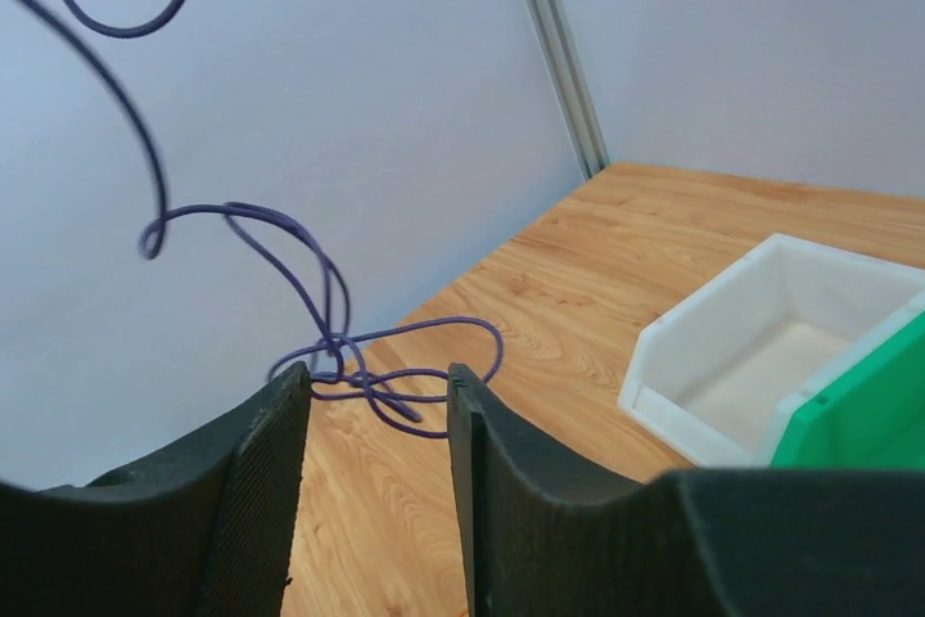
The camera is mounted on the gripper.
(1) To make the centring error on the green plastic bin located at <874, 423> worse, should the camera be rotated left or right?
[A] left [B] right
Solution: [A]
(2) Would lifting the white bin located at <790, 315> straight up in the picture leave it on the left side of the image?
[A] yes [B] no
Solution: [B]
